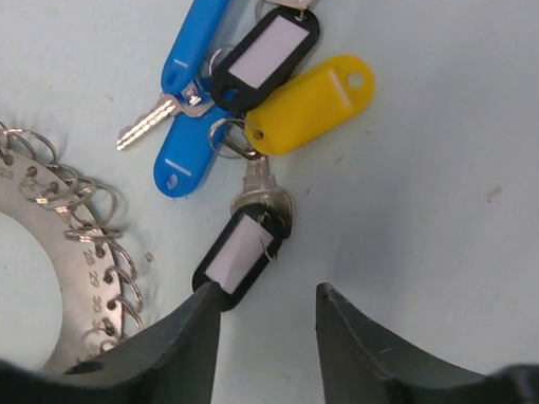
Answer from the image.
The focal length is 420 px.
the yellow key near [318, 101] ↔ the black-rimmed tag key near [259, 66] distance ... 24 millimetres
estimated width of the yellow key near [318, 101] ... 22 millimetres
